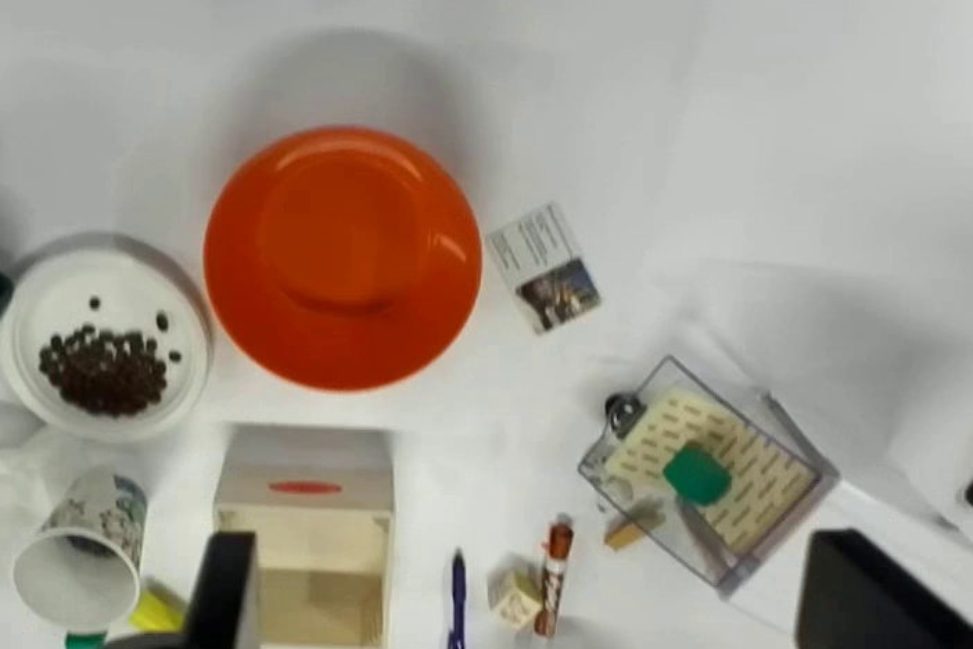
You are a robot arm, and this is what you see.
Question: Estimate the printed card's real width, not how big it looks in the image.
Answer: about 5.2 centimetres

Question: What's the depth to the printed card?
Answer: about 68.2 centimetres

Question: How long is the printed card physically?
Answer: about 8.1 centimetres

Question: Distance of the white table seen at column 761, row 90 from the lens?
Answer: about 62.1 centimetres

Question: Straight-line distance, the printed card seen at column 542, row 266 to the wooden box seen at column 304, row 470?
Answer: about 22.7 centimetres

